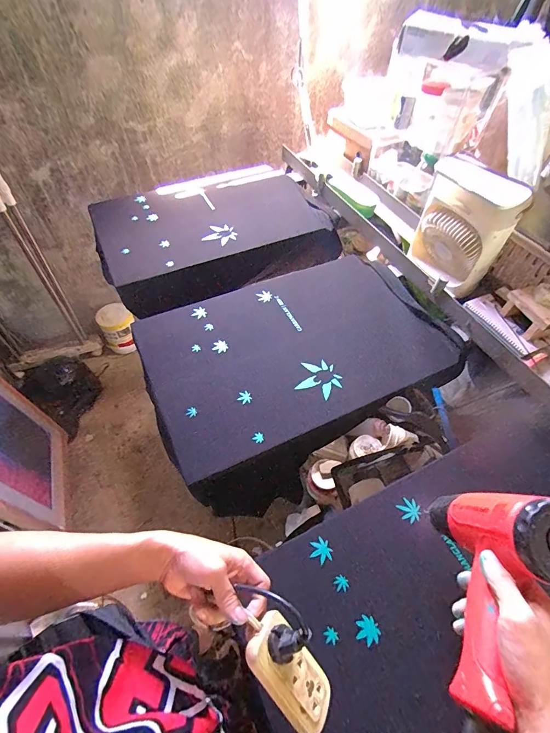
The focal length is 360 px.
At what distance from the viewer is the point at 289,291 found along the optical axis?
35.45 inches

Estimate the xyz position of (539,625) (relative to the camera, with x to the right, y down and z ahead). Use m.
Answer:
(0.215, 0.210, 0.289)

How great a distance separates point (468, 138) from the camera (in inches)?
38.08

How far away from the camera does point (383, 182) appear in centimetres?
119.7

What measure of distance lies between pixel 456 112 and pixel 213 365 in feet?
2.908

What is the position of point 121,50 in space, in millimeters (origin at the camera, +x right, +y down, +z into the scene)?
(-612, -1257, 1418)

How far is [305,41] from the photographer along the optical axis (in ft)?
5.065

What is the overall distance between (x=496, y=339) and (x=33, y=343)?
6.239 ft

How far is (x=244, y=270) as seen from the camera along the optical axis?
1048 mm

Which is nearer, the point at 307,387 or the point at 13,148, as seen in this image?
the point at 307,387

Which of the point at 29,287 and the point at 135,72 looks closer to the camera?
the point at 135,72

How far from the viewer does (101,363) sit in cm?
189.0

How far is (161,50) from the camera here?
56.71 inches

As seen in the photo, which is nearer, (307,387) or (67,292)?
(307,387)

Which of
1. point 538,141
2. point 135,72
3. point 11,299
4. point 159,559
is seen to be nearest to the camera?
point 159,559

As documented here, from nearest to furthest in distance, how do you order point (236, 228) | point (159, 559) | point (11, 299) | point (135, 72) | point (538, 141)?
point (159, 559), point (538, 141), point (236, 228), point (135, 72), point (11, 299)

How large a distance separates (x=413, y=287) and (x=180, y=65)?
54.60 inches

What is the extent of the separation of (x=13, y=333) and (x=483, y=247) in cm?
187.7

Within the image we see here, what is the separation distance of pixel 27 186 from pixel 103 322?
25.01 inches

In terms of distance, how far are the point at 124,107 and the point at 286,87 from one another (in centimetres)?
73.3

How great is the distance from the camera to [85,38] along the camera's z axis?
1365 millimetres

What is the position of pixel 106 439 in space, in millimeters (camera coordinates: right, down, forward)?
(-787, 338, 1659)

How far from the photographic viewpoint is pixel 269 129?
1.753m
